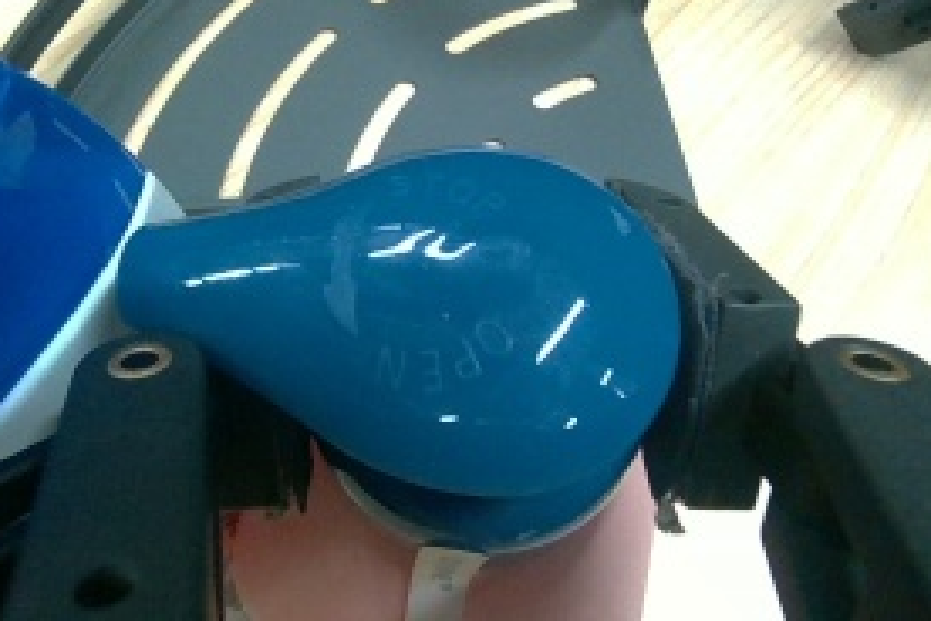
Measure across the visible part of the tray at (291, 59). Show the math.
Real span ≈ 21.9 cm
Edge pixels: (31, 15), (644, 2)
Span in the image = sqrt((644 - 31)^2 + (15 - 2)^2) = 613 px
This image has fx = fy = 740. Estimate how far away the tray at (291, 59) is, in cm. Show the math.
Depth = focal length * real span / span in the image = 740 * 21.9 / 613 = 26.4 cm
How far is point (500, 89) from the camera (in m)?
0.264
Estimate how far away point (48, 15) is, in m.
0.242
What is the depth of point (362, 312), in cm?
7.5
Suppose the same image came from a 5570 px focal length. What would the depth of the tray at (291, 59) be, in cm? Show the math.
Depth = focal length * real span / span in the image = 5570 * 21.9 / 613 = 199.0 cm
